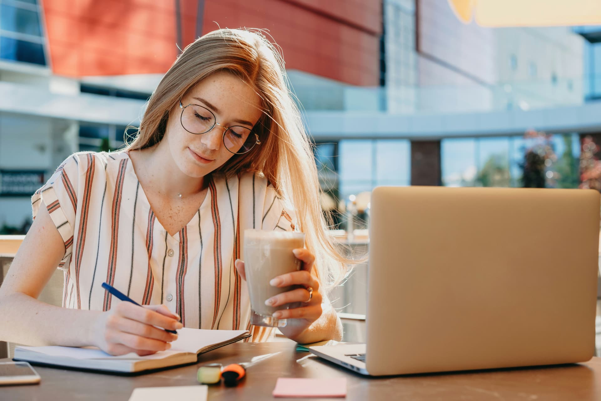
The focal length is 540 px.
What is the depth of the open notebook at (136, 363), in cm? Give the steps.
Edges: (13, 359), (248, 332)
Actual size: about 38.6 cm
Size in the image = sqrt((248 - 13)^2 + (359 - 332)^2) = 237 px
Depth = focal length * actual size / size in the image = 540 * 38.6 / 237 = 87.9 cm
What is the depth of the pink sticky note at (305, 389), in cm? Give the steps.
Edges: (274, 387), (346, 387)
Actual size: about 10.1 cm
Size in the image = 346 - 274 = 72 px
Depth = focal length * actual size / size in the image = 540 * 10.1 / 72 = 75.8 cm
